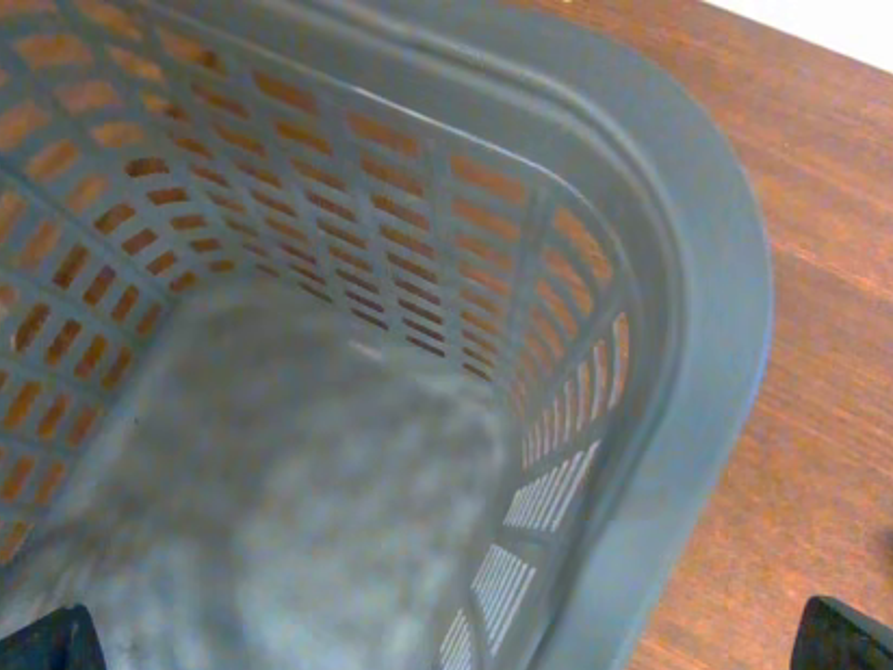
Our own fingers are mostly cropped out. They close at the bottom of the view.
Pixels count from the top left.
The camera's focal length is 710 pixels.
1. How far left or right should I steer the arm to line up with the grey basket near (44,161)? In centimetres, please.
left 17.7 cm
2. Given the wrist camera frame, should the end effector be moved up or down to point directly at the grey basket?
up
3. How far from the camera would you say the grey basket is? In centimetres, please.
about 30.2 cm
